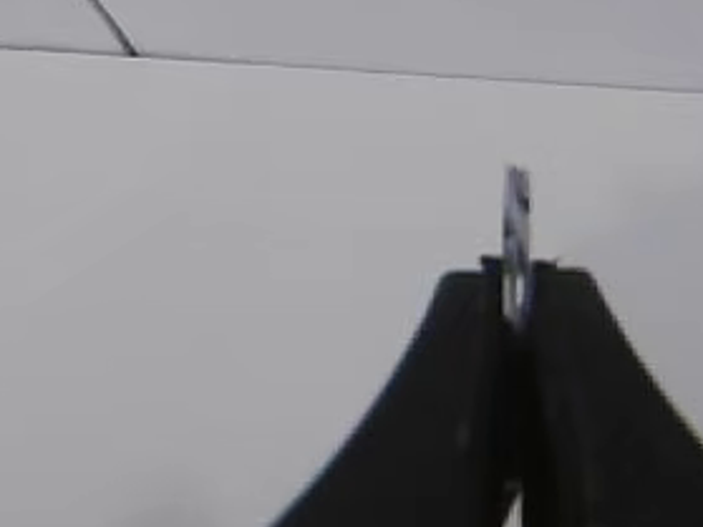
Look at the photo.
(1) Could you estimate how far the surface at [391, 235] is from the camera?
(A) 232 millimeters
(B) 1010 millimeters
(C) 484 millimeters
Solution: C
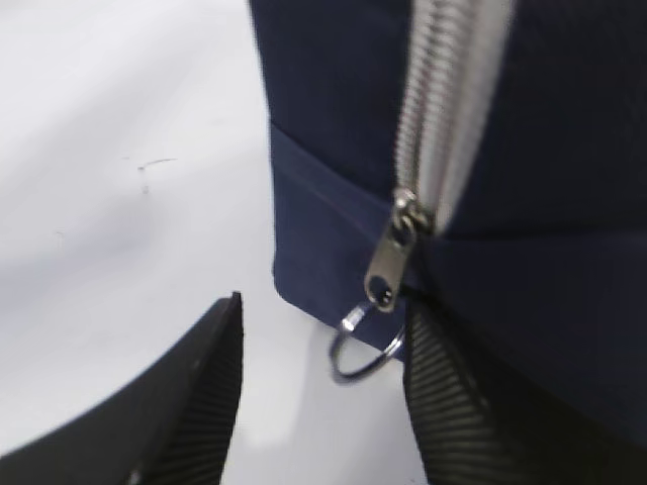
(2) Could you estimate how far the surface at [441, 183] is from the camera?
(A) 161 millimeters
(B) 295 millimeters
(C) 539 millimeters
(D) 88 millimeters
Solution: D
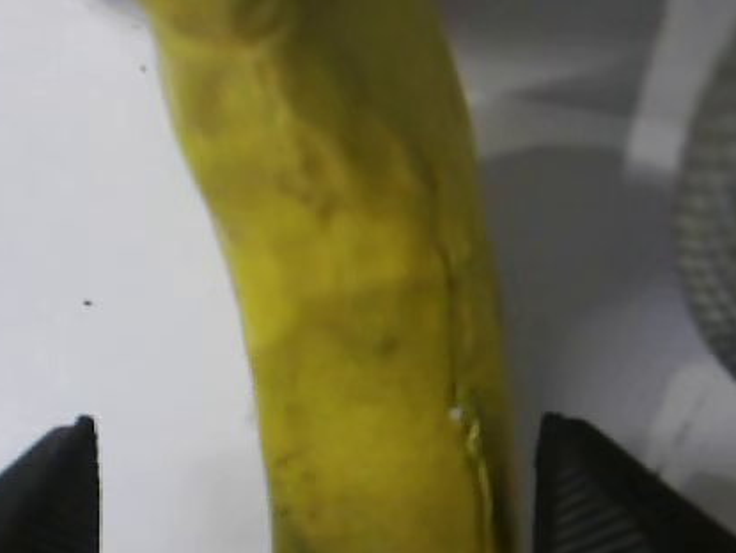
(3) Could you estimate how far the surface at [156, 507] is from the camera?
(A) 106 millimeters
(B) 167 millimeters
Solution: B
